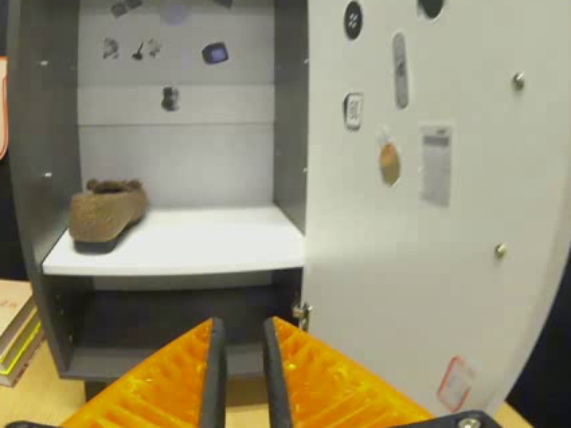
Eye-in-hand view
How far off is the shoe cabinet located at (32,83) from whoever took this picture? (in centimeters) 42.7 cm
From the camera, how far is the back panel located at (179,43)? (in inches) 27.9 in
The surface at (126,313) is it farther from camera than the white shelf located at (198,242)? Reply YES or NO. YES
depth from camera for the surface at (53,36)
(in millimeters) 491 mm
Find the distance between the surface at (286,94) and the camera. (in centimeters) 69.1 cm
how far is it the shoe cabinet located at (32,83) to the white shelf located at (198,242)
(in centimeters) 31.5 cm
